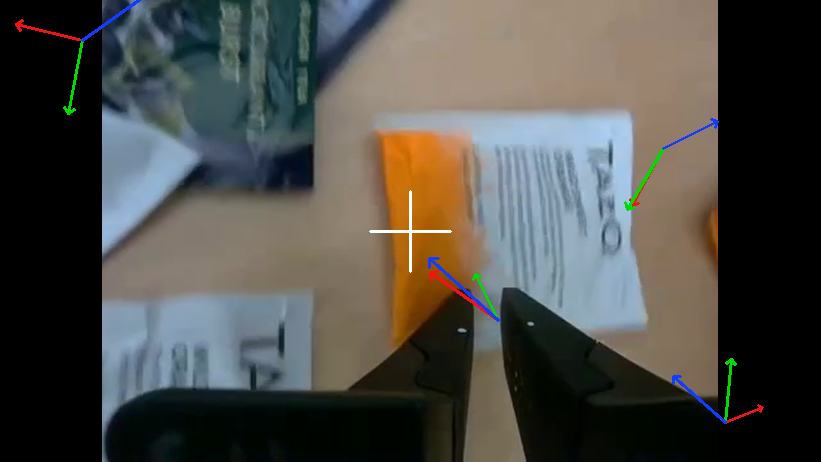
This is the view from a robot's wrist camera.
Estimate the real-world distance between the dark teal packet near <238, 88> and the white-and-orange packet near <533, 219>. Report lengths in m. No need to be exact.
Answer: 0.08
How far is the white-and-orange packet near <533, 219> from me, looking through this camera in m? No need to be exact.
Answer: 0.12
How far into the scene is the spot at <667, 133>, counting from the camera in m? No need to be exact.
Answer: 0.14
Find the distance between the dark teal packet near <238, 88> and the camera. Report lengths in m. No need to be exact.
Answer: 0.10
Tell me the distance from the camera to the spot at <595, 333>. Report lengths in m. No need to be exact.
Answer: 0.12
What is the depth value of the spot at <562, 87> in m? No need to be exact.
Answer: 0.13
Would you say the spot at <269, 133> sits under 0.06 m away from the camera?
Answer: No.
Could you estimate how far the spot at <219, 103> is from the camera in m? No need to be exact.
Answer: 0.10
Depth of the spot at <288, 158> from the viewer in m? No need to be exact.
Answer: 0.10
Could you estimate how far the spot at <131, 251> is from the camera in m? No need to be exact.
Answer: 0.09
